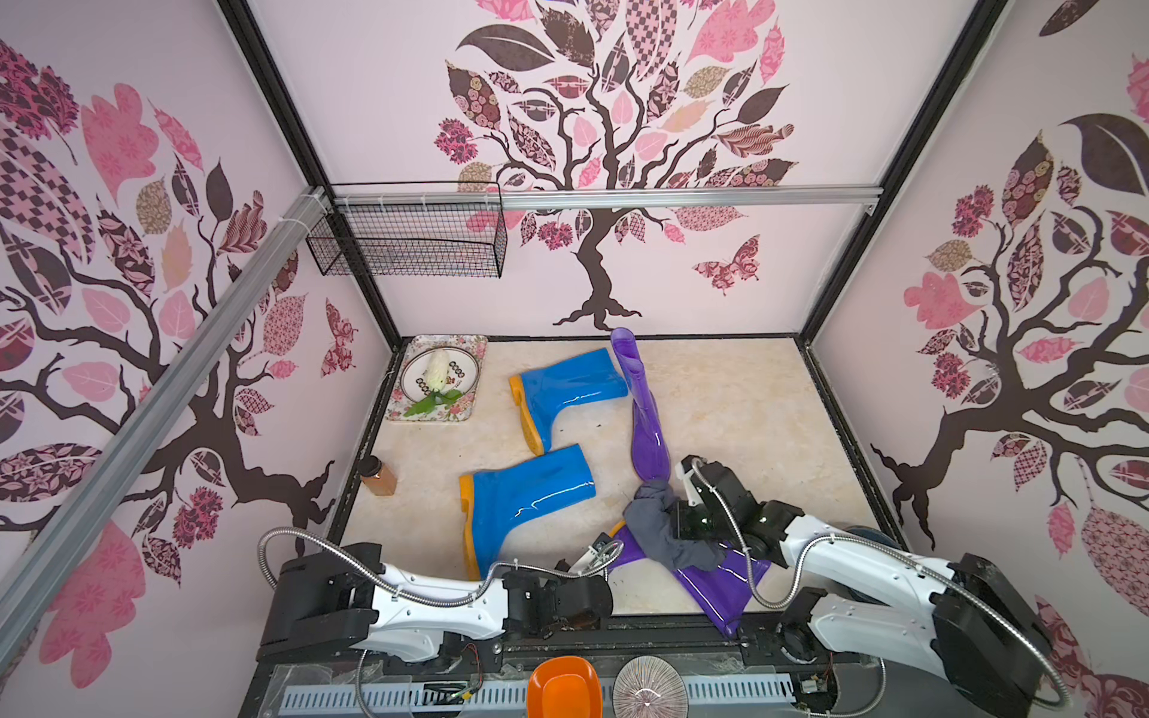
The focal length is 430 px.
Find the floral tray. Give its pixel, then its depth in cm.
(402, 403), 108.6 cm
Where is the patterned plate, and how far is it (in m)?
(462, 371), 1.143 m
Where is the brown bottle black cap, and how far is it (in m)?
(379, 478), 0.876 m
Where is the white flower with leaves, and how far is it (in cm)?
(437, 364), 110.8 cm
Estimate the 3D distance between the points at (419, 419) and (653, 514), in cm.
60.9
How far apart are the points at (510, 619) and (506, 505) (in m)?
0.327
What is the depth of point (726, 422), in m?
1.057
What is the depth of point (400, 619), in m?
0.453
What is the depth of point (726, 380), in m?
1.138
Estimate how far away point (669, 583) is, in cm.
81.5
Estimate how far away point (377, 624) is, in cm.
43.6
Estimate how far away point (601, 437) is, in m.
1.031
